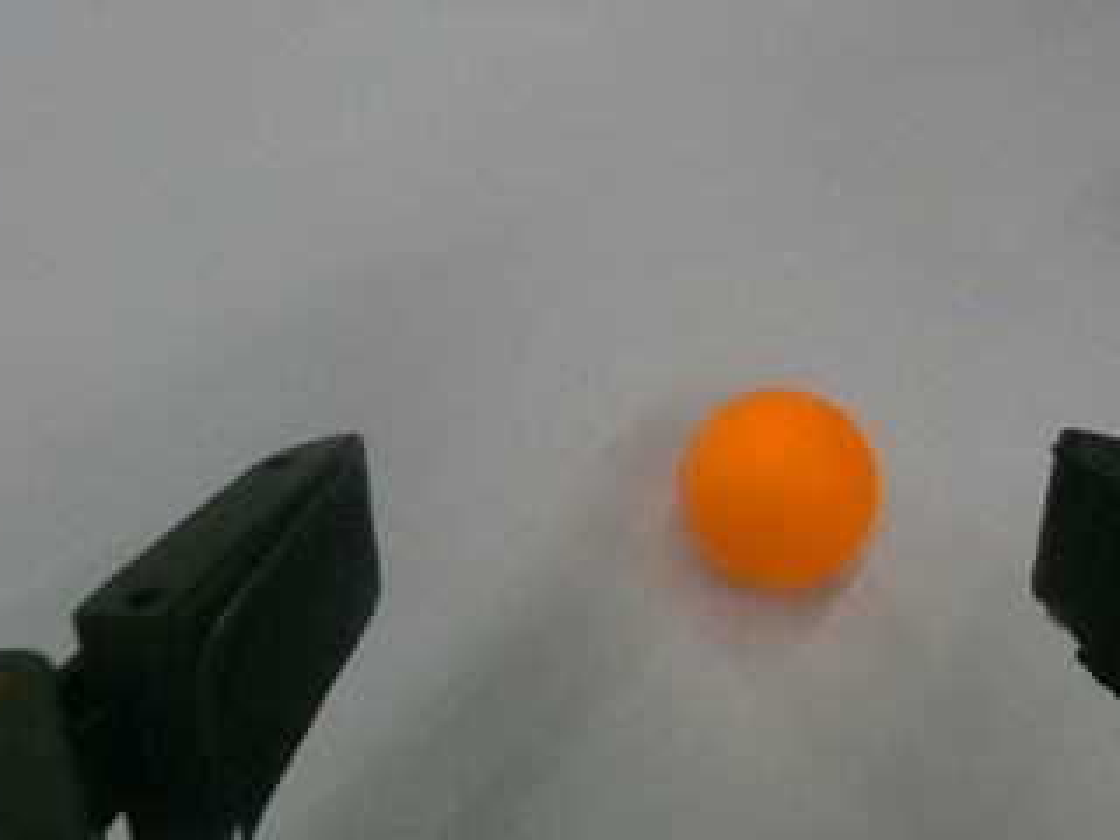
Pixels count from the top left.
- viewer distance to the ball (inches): 5.4
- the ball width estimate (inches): 1.5
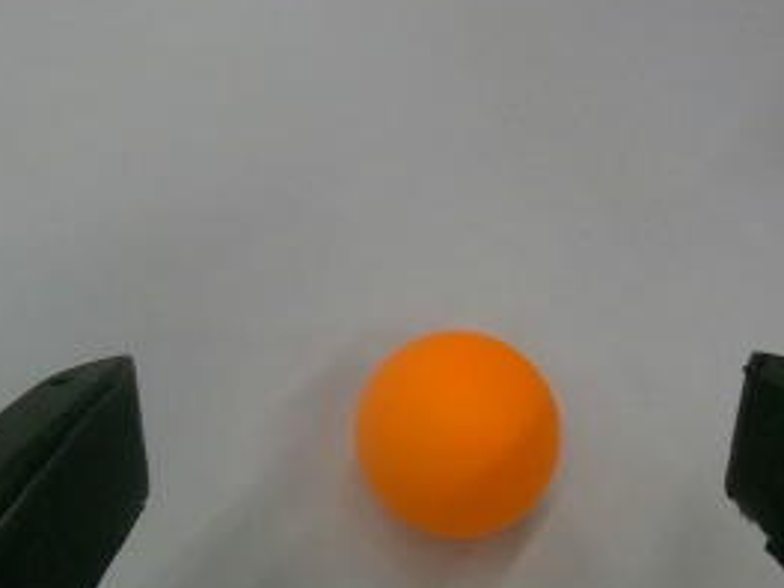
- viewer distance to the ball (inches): 4.3
